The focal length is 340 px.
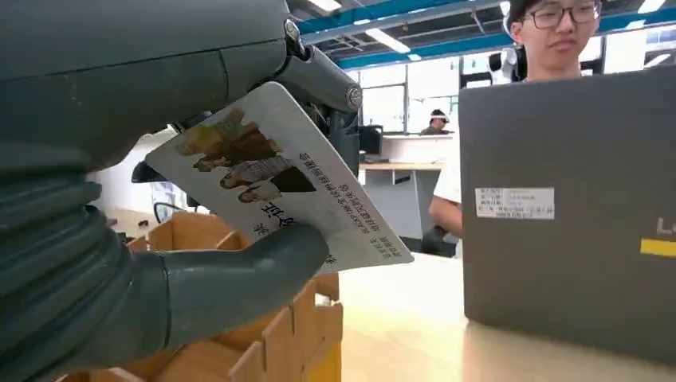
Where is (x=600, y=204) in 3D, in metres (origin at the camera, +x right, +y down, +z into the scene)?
(0.204, 0.006, 0.272)

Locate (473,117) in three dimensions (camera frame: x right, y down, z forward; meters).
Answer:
(0.111, -0.069, 0.298)

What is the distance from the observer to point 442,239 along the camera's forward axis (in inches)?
36.05

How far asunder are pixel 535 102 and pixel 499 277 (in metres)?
0.167

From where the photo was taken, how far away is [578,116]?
261mm

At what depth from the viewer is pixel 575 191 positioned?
0.912 ft

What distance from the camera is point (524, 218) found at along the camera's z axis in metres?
0.305

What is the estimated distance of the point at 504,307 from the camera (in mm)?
345

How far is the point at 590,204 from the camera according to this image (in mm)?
276

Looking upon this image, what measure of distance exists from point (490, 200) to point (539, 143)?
0.064 metres

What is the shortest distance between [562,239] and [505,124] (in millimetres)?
112

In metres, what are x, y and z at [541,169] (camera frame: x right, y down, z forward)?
(0.163, -0.023, 0.285)

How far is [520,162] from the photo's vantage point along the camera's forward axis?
0.955ft

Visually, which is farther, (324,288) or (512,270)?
(512,270)

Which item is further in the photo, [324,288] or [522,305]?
[522,305]

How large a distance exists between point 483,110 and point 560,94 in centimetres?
5.7

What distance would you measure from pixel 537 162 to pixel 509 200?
0.132 feet

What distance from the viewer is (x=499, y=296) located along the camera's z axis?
1.127 ft

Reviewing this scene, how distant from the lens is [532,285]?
0.322 metres

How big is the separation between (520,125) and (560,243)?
110 mm
